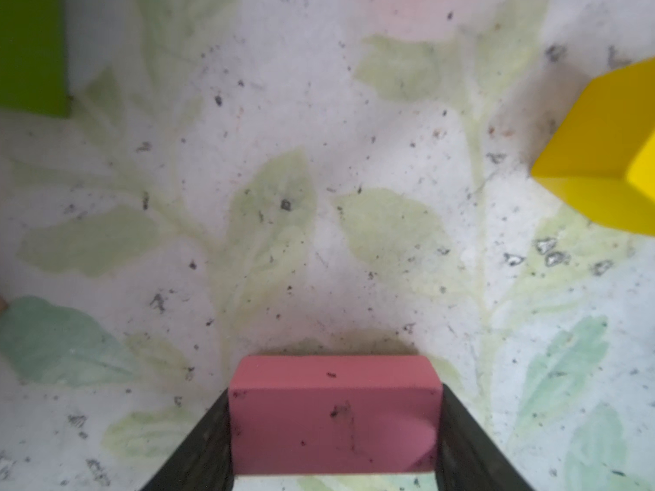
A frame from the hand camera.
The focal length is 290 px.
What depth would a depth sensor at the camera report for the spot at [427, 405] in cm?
8
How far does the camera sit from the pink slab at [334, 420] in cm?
8
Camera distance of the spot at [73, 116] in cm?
9
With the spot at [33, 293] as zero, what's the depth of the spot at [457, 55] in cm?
-2
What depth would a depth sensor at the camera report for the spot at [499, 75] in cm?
8
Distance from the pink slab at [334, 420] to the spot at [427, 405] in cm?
3
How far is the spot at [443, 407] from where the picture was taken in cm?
8
